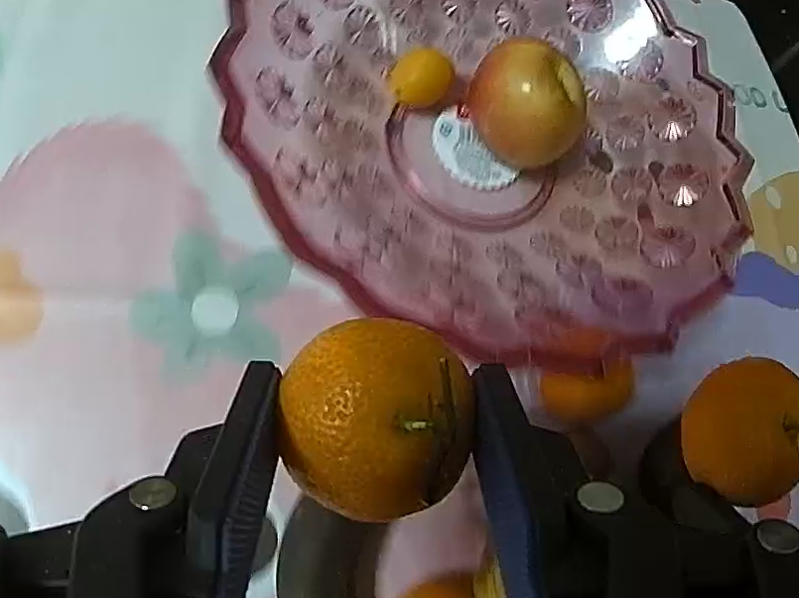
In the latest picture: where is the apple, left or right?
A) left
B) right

B)

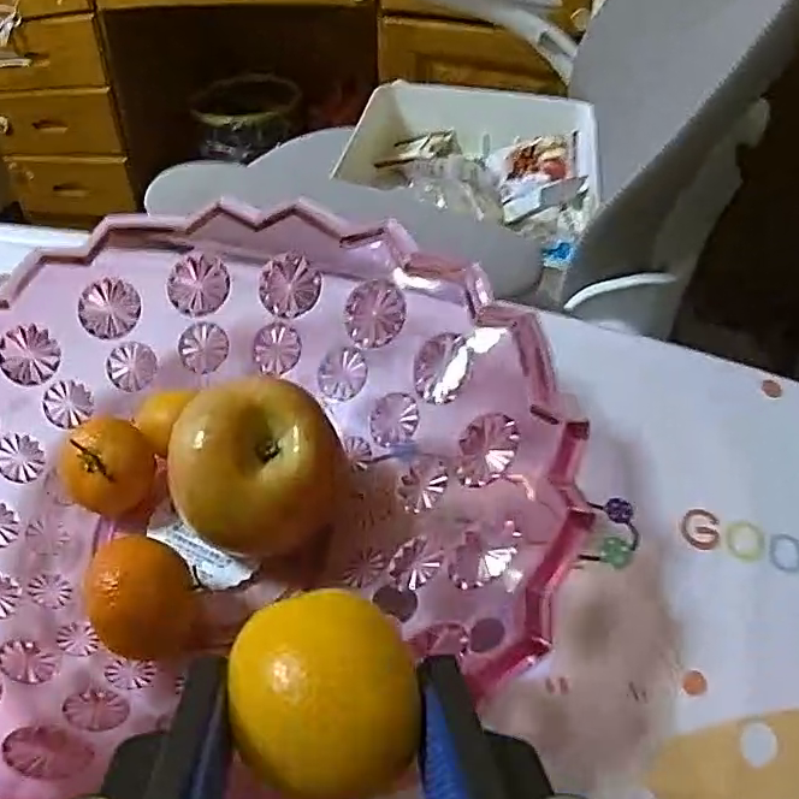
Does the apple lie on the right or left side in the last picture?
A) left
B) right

A)

